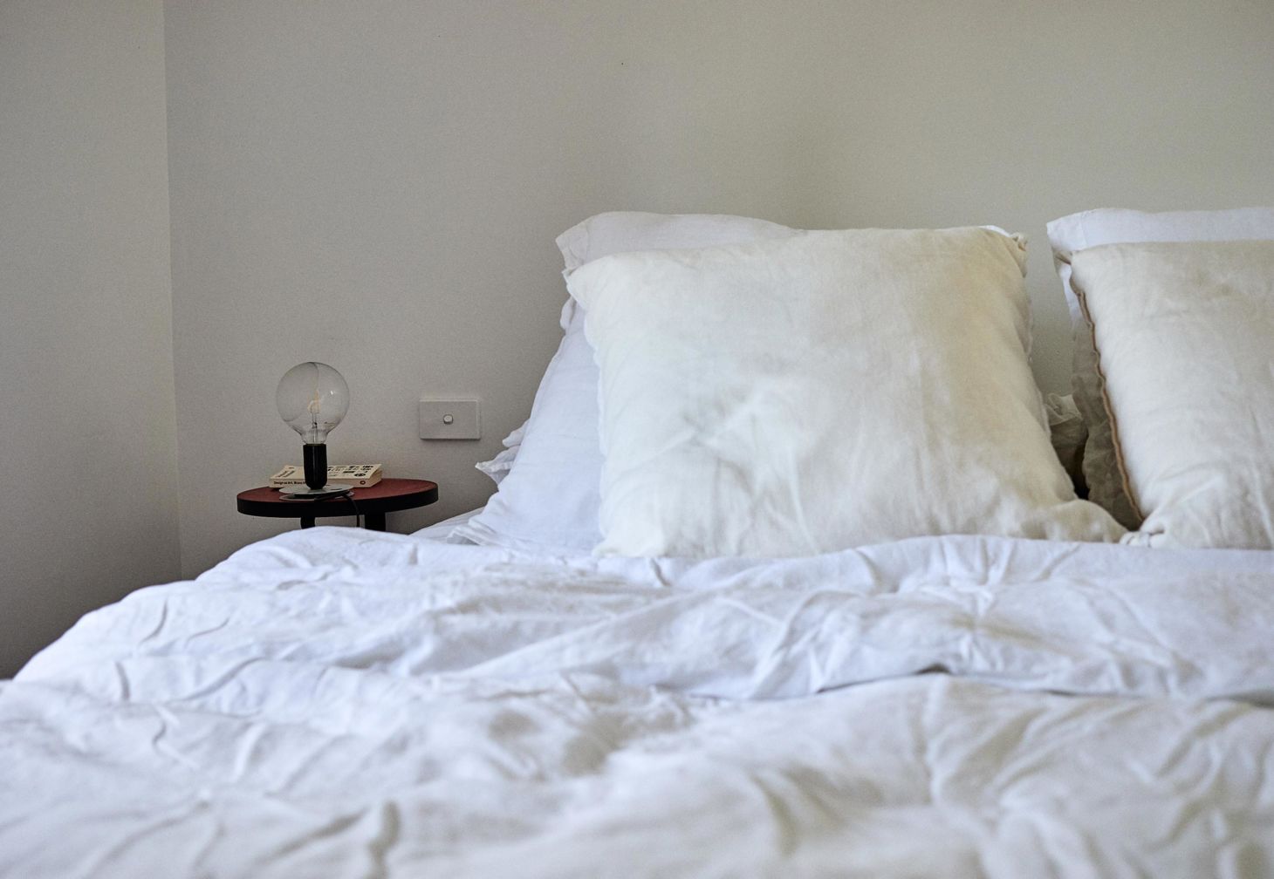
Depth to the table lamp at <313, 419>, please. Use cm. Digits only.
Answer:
243.6
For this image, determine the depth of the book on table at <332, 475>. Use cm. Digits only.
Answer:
250.2
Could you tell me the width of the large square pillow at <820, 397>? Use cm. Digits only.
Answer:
56.9
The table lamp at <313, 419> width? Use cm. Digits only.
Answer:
10.8
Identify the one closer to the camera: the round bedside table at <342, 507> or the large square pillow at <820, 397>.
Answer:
large square pillow
